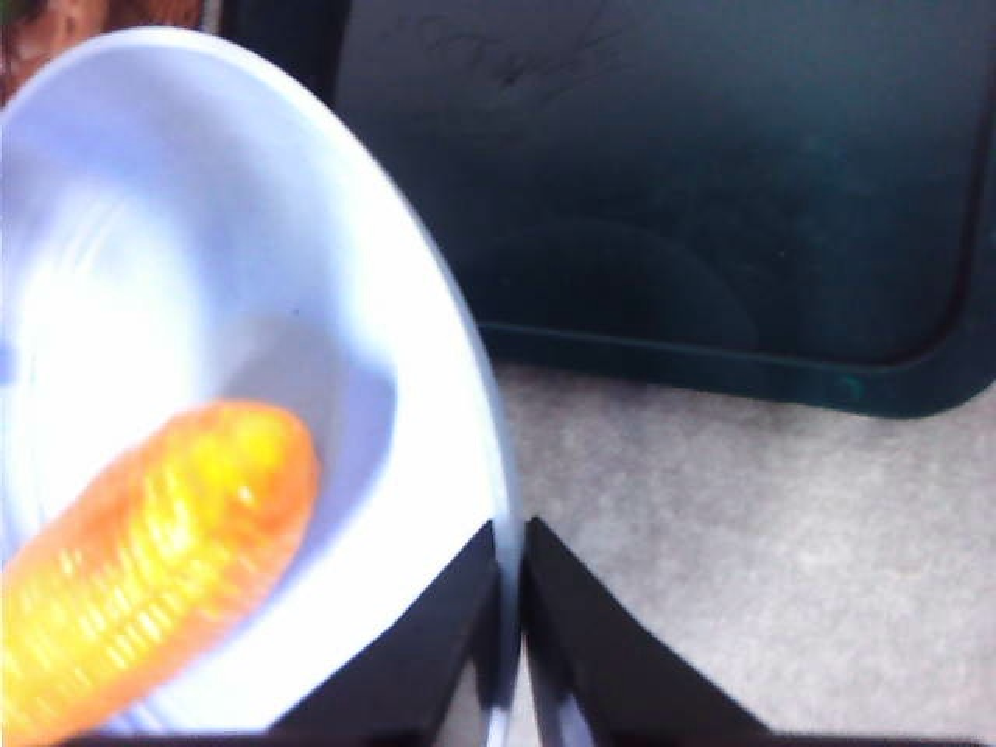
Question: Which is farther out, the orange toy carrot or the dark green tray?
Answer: the dark green tray

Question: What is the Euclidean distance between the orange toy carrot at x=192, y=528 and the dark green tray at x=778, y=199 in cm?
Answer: roughly 14.7 cm

